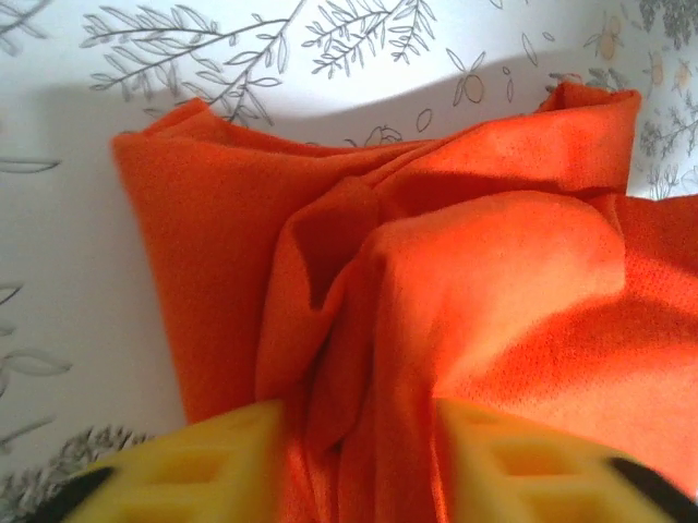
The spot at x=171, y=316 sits 3.5 in from the camera.
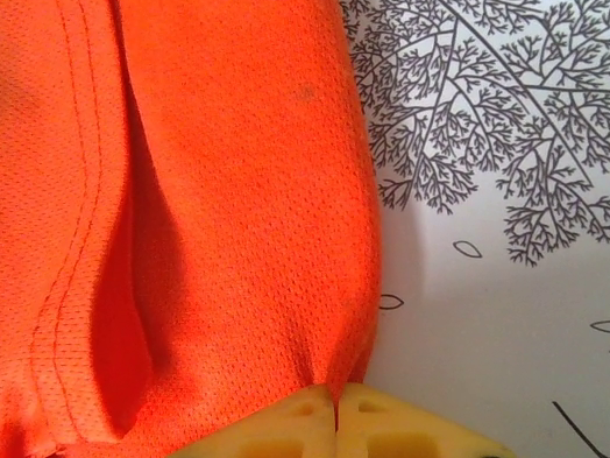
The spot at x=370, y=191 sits 3.5 in from the camera.
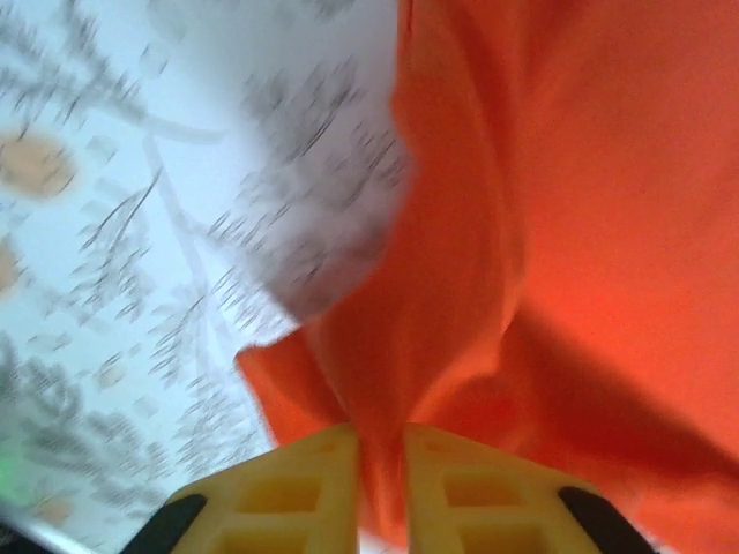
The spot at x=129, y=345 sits 6.1 in from the camera.
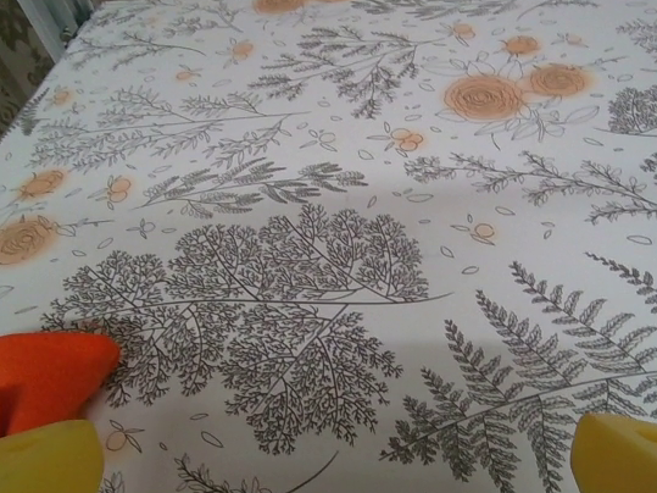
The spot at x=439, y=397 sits 6.1 in from the camera.
